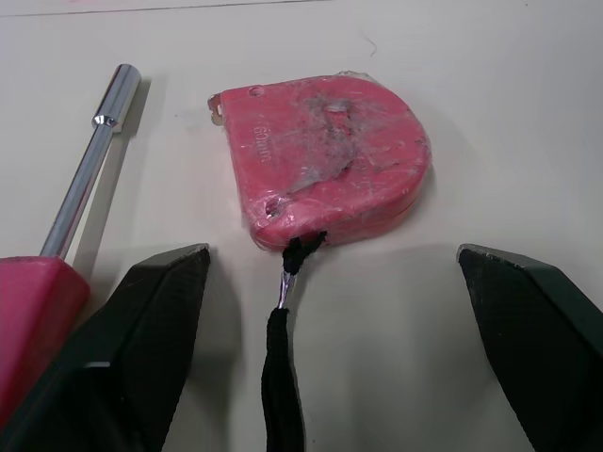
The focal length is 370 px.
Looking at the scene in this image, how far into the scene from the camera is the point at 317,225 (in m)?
0.095

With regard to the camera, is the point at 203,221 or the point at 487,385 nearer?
the point at 487,385

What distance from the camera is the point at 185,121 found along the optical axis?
0.438ft

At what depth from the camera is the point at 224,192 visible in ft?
0.376

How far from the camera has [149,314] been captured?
0.064m

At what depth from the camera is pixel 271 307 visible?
0.094m

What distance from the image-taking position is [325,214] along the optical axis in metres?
0.095

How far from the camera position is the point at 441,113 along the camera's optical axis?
0.136 m

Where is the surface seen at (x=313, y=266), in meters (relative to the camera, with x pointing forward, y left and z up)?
(0.100, -0.003, -0.011)

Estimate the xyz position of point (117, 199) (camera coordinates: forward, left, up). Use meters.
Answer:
(0.113, 0.057, 0.008)

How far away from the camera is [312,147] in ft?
0.344

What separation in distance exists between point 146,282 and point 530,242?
0.102 m

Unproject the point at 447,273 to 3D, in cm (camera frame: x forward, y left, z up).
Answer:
(10.0, -3.9, -1.3)

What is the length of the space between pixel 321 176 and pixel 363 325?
0.040 m

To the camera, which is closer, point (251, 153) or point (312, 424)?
point (312, 424)

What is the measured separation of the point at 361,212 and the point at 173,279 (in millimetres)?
49

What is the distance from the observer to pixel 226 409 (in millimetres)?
82

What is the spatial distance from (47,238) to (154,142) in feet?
0.154

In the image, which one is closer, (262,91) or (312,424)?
(312,424)

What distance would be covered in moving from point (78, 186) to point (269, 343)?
0.075m

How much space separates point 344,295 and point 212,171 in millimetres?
58
